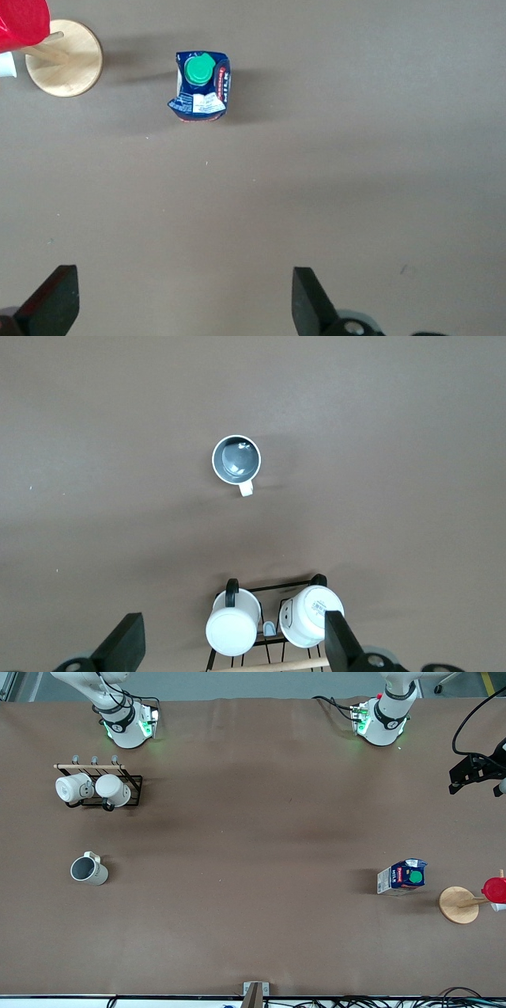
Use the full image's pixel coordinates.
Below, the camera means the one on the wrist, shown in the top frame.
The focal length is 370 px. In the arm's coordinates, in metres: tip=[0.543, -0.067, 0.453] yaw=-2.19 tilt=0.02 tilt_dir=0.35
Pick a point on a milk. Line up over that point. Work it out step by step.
Milk: at (200, 86)
Spot straight below the gripper: (206, 167)
Error right in the image ≈ -0.001 m
Error up in the image ≈ 0.117 m
Image right, in the arm's axes = (cos(yaw), sin(yaw)) = (cos(-2.19), sin(-2.19)) = (-0.580, -0.814)
Image up, in the arm's axes = (-sin(yaw), cos(yaw)) = (0.814, -0.580)
Move = error right × image right + error up × image up = -0.001 × (-0.580, -0.814) + 0.117 × (0.814, -0.580) = (0.096, -0.067) m
Goal = tip + move = (0.543, -0.067) + (0.096, -0.067) = (0.639, -0.134) m
Length of the move = √(0.096² + (-0.067)²) = 0.117 m
Already lined up (within 0.02 m)? 0.117 ≥ 0.02, so no
